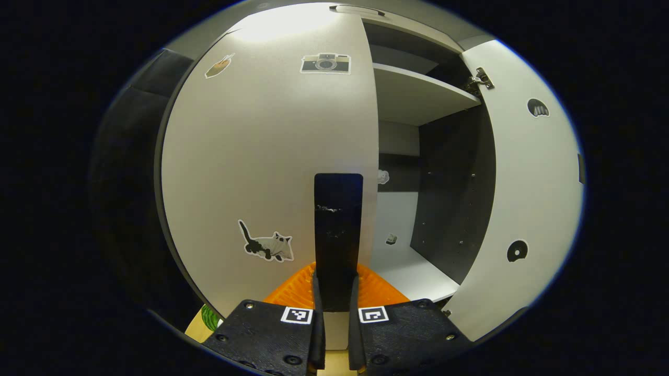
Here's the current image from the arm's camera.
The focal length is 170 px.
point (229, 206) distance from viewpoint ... 13.3 cm
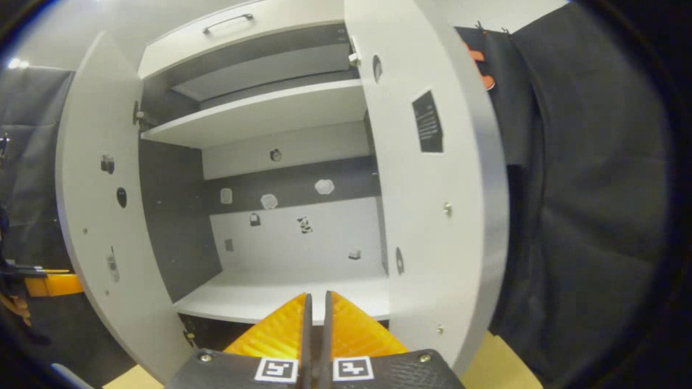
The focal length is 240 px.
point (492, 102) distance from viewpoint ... 71.3 cm
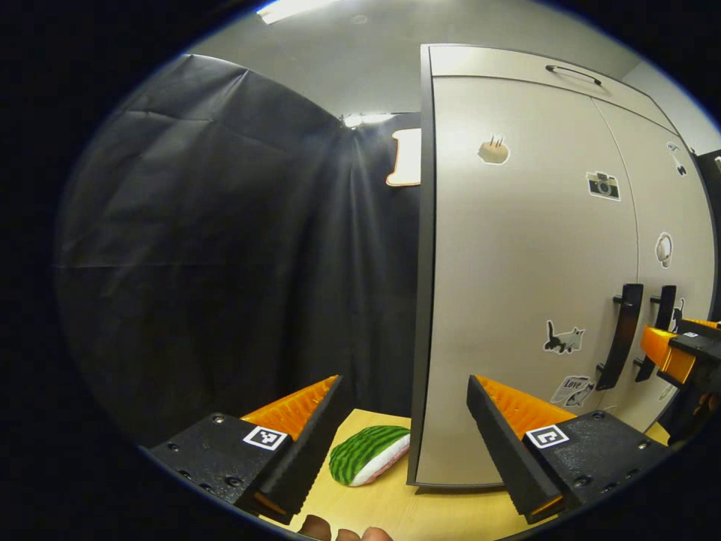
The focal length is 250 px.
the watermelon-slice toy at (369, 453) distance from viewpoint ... 40.0 cm
